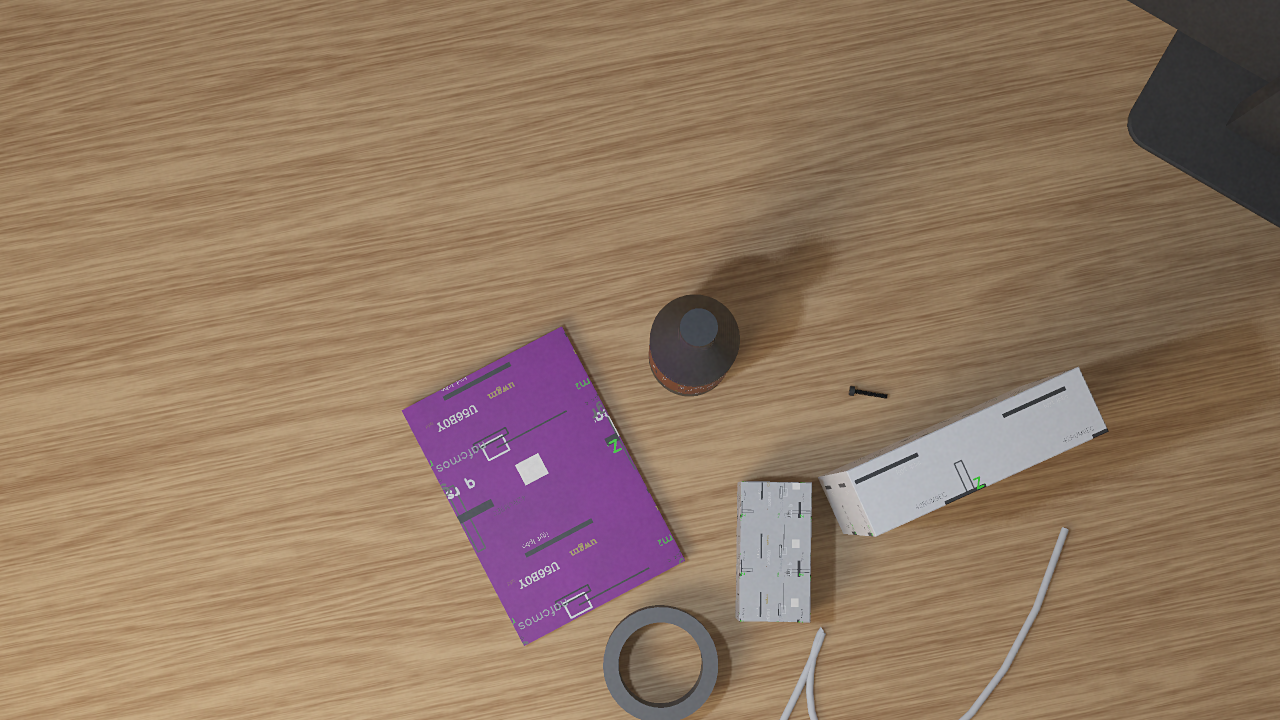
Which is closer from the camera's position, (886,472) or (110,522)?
(886,472)

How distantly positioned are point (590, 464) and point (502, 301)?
17.3 centimetres

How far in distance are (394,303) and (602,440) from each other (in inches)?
9.16

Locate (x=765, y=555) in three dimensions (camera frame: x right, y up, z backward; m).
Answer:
(0.111, -0.174, -1.908)

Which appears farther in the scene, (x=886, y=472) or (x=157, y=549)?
(x=157, y=549)

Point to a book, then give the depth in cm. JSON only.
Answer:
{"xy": [543, 486], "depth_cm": 196.6}

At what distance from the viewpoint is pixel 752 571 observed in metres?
1.91

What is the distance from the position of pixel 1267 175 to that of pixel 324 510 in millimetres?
927

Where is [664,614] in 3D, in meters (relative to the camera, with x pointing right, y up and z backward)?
(0.022, -0.228, -1.928)

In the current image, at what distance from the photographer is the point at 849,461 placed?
78.18 inches

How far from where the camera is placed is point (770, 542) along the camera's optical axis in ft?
6.26

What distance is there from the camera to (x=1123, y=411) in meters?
1.99

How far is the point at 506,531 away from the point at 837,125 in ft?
1.60

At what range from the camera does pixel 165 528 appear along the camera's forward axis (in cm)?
198.0

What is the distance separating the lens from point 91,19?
201.4 cm

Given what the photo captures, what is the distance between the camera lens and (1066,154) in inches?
79.01

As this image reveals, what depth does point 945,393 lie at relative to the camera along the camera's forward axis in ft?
6.53
